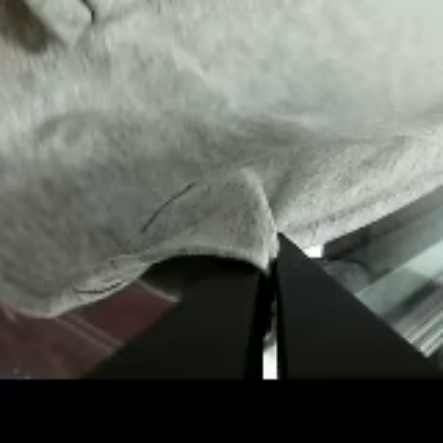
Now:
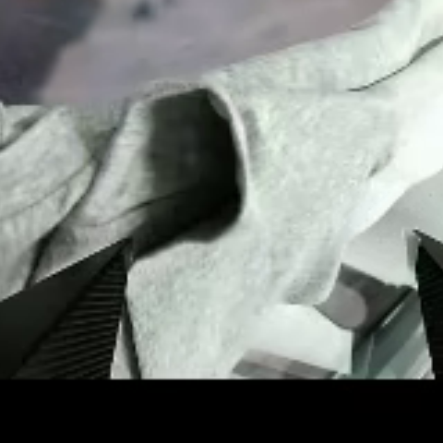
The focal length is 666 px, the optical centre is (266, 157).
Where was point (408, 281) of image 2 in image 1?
[392, 198]
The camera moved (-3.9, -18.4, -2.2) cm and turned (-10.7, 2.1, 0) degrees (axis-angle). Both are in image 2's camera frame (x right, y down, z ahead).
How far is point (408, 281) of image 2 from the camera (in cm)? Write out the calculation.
Same point in image 1: (392, 198)
Lens distortion: small
With the camera's turn undone = (392, 198) rotated by (10.7, -2.1, 0) degrees = (367, 73)
Parallax in y = 73 - 281 = -208 px
Pixels from centre = 73 - 157 = -84 px
Depth = (focal length * move down - pixels from centre * move ahead) / parallax = (666 * (-18.4) - (-84) * (-2.2)) / (-208) = (-12254.4 - 184.8) / (-208) = -12439.2 / (-208) = 59.8 cm
